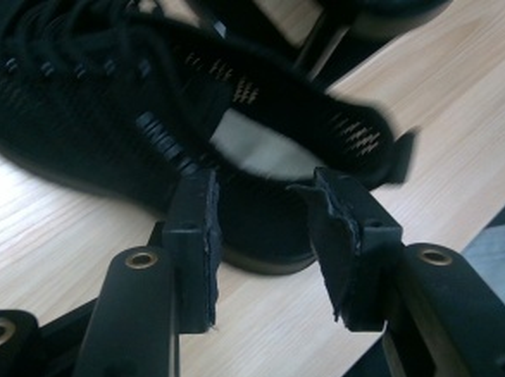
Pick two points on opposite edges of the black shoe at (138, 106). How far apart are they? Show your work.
Physical size ≈ 10.1 cm
Edge pixels: (99, 192), (177, 23)
Size in pixels = sqrt((177 - 99)^2 + (192 - 23)^2) = 186 px
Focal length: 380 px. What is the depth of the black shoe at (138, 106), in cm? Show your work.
Distance = focal length * physical size / size in pixels = 380 * 10.1 / 186 = 20.6 cm
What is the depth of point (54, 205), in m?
0.224
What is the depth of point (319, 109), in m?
0.201
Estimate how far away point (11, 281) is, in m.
0.212
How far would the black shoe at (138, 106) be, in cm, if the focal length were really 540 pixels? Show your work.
Distance = focal length * physical size / size in pixels = 540 * 10.1 / 186 = 29.3 cm
